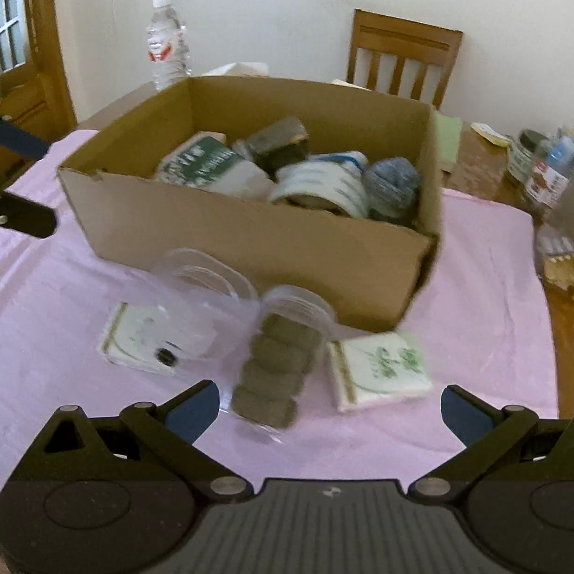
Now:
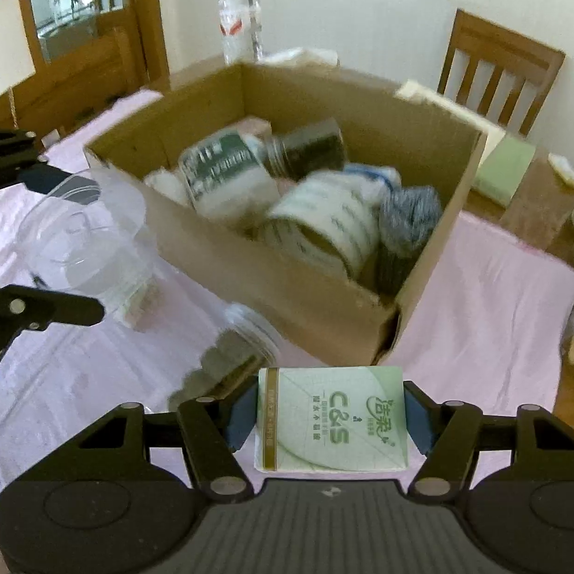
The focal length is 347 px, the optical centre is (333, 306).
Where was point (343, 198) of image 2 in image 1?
[338, 173]
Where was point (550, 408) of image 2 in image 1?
[548, 321]
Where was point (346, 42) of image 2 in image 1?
[250, 60]
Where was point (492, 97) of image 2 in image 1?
[399, 86]
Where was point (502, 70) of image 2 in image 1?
[404, 60]
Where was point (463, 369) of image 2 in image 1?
[469, 304]
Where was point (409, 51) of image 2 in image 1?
[313, 58]
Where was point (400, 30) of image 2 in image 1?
[302, 39]
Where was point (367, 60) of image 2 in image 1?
[272, 74]
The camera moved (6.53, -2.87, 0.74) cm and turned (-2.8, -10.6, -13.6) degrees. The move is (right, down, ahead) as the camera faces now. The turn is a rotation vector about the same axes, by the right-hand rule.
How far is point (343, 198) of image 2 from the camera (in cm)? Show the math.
Same point in image 1: (338, 173)
Lens distortion: too large to triangulate
Estimated depth ≈ 22.2 cm
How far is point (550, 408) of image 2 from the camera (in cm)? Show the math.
Same point in image 1: (548, 321)
Lens distortion: too large to triangulate
Estimated depth ≈ 23.2 cm
